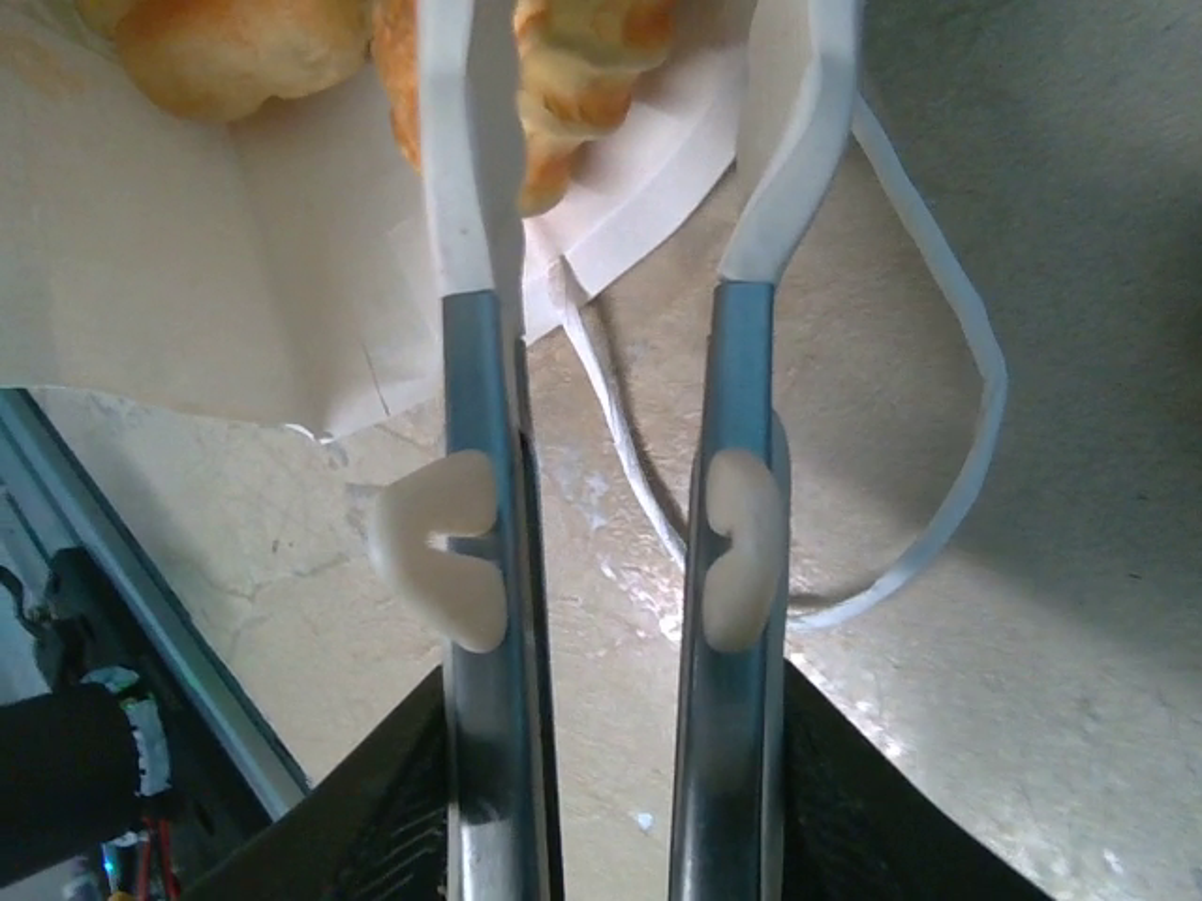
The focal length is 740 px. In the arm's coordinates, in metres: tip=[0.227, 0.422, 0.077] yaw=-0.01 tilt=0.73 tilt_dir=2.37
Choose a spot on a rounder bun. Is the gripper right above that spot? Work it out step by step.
Rounder bun: at (226, 47)
Going straight down, the gripper lands at: (612, 696)
Gap right in the image ≈ -0.137 m
Gap up in the image ≈ 0.138 m
Image right, in the arm's axes = (cos(yaw), sin(yaw)) = (cos(-0.01), sin(-0.01)) = (1.000, -0.010)
Image up, in the arm's axes = (-sin(yaw), cos(yaw)) = (0.010, 1.000)
Move = gap right × image right + gap up × image up = -0.137 × (1.000, -0.010) + 0.138 × (0.010, 1.000) = (-0.136, 0.139) m
Target = tip + move = (0.227, 0.422) + (-0.136, 0.139) = (0.091, 0.561) m
Distance to move = √((-0.136)² + 0.139²) = 0.194 m
Lined up (within 0.02 m)? 0.194 ≥ 0.02, so no
